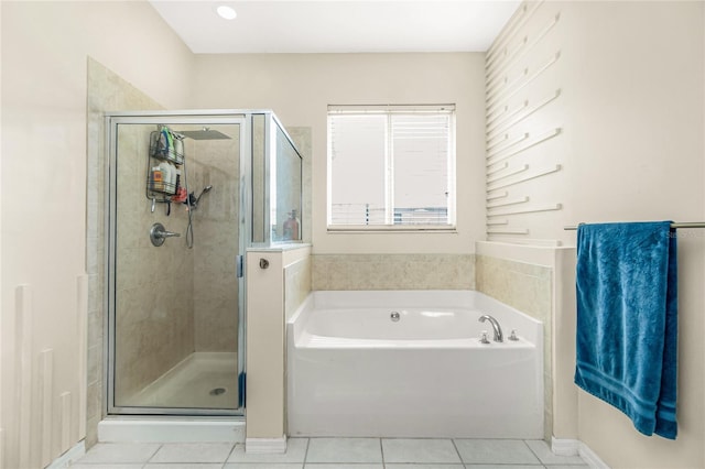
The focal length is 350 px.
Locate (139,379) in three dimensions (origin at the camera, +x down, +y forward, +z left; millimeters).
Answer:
(794, 1910, 1168)

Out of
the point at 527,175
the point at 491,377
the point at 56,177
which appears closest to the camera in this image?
the point at 56,177

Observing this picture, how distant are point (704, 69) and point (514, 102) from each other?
122cm

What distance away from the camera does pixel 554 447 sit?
5.55 ft

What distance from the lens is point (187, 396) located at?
74.2 inches

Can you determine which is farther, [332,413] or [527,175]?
[527,175]

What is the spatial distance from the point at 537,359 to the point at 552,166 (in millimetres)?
1021

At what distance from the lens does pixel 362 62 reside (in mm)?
2799

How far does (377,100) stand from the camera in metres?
2.81

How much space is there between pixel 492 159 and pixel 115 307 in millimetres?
2635

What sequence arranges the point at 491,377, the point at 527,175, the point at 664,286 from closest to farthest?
the point at 664,286, the point at 491,377, the point at 527,175

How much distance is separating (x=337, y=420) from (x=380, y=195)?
1716mm

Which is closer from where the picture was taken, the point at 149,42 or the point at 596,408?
the point at 596,408

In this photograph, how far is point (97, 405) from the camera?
176cm

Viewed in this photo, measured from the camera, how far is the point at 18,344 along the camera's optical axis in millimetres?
1326

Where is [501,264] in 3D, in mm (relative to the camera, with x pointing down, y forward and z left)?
(199, 2291, -981)

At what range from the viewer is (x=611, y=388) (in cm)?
138

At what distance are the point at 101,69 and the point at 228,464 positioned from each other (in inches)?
79.9

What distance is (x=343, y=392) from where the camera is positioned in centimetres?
180

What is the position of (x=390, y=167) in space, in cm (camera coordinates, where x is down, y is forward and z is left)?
(-56, 290, -32)

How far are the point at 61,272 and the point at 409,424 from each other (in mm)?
1790

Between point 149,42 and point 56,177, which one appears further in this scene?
point 149,42

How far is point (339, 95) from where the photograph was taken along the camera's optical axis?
2807 mm
